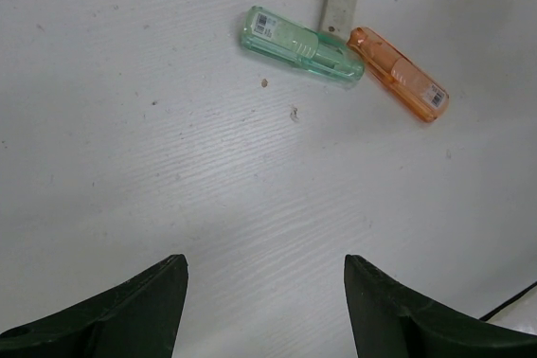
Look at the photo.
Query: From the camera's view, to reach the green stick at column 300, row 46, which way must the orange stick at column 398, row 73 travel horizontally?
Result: left
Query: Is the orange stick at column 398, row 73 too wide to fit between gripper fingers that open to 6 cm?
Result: no
